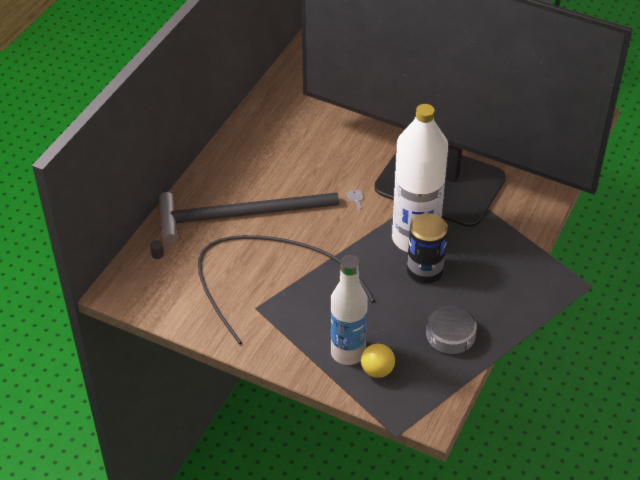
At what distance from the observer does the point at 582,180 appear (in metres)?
2.23

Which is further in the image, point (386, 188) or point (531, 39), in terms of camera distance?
point (386, 188)

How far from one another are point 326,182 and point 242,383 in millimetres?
881

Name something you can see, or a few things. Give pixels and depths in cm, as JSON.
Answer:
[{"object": "bottle", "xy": [418, 173], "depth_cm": 214.7}]

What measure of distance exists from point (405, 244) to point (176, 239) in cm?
42.3

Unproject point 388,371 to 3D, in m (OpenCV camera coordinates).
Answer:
(0.114, 0.219, 2.079)

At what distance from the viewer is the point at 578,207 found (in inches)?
139.79

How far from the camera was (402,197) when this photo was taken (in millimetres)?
2209

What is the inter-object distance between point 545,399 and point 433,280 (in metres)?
0.99

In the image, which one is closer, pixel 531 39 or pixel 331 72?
pixel 531 39

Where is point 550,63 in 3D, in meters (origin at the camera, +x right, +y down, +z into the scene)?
(0.385, -0.295, 2.091)

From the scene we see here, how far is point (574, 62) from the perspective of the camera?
2.07 metres

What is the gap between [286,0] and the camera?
262.5 centimetres

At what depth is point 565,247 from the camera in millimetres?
3447

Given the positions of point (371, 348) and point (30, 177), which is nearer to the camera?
point (371, 348)

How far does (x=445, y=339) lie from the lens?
83.33 inches

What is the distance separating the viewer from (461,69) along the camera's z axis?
7.198 feet

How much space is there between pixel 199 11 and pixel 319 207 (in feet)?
1.40
